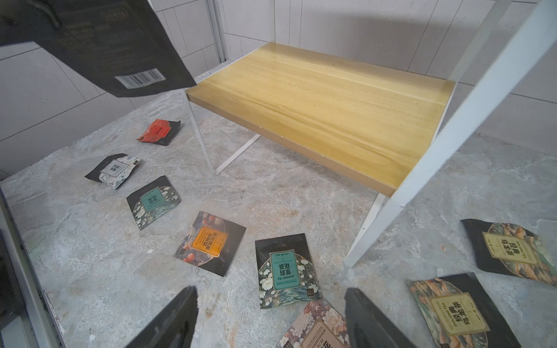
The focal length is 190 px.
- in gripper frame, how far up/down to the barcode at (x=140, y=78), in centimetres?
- In the gripper's frame, the vertical correction needed to align with the barcode at (x=140, y=78) is 8.9 cm up.
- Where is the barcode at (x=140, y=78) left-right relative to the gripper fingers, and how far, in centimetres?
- My estimate is 12.4 cm to the left.
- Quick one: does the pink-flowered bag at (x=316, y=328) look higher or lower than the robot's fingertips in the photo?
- In the photo, the pink-flowered bag at (x=316, y=328) appears lower than the robot's fingertips.
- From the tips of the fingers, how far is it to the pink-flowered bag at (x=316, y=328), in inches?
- It's 7.5 in.
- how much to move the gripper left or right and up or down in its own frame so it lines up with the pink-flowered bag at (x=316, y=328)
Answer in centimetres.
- Shift 5.5 cm to the right and 16.4 cm down.
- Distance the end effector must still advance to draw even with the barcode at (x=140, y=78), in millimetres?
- About 144 mm.
